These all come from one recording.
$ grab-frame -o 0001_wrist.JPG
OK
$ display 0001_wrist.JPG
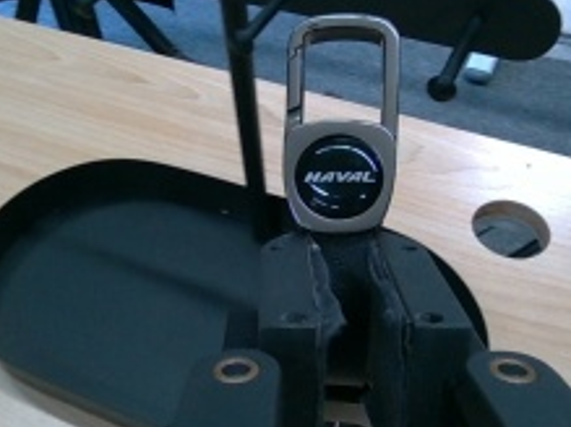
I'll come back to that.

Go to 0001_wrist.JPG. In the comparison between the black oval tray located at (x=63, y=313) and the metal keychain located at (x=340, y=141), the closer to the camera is the metal keychain.
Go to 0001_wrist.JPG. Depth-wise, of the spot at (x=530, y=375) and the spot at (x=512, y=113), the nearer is the spot at (x=530, y=375).
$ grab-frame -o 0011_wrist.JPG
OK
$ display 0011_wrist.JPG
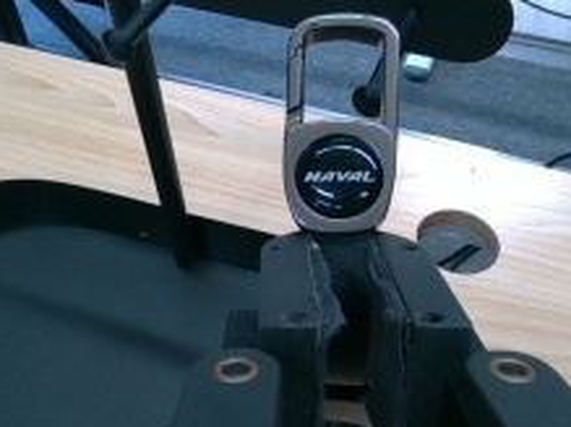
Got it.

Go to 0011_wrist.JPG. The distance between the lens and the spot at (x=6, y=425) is 260 mm.
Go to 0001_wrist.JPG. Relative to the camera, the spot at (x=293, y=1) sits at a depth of 213 mm.
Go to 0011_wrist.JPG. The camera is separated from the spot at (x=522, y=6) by 1826 mm.
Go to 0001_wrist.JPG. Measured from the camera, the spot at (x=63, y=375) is 304 mm away.
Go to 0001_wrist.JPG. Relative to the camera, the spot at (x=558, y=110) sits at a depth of 1477 mm.
